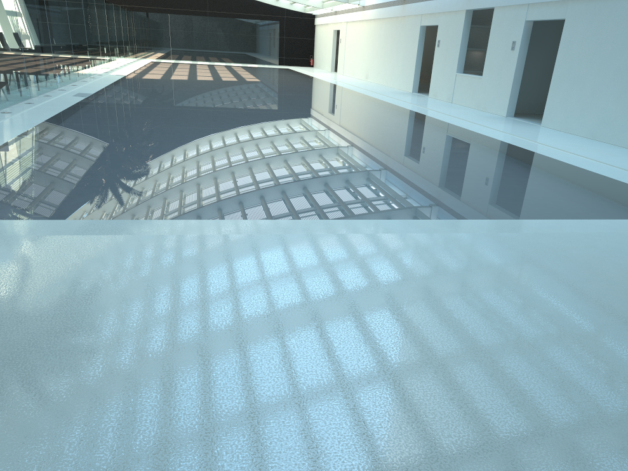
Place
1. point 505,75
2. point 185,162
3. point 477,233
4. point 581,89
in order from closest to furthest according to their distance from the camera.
point 477,233, point 185,162, point 581,89, point 505,75

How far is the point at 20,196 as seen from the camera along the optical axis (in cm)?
570

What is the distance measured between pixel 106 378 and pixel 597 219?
5.39 metres

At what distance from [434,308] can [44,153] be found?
6.31 meters

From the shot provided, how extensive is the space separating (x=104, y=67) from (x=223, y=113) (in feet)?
45.3

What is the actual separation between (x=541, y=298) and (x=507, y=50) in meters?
13.6

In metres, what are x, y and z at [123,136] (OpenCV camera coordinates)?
(-3.11, -1.57, 9.47)

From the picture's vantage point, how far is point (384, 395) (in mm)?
2540

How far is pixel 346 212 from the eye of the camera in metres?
5.78

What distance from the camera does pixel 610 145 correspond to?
1142 centimetres

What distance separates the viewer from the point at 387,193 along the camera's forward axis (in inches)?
264

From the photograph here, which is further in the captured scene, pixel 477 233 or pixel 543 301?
pixel 477 233

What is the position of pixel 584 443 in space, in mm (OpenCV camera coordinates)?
(1166, 884, 2261)

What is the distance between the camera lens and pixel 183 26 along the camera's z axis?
38.5 metres

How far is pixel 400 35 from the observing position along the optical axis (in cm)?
2423

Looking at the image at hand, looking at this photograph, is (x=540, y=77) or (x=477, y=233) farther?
(x=540, y=77)

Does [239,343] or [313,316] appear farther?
[313,316]

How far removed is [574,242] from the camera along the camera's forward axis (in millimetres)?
5082

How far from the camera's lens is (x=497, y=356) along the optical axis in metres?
2.96

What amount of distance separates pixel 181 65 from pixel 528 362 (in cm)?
3468

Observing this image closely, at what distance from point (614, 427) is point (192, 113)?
1176cm

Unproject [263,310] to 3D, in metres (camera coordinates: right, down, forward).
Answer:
(-0.31, 0.46, 3.36)

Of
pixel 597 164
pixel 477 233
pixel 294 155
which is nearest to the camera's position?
pixel 477 233
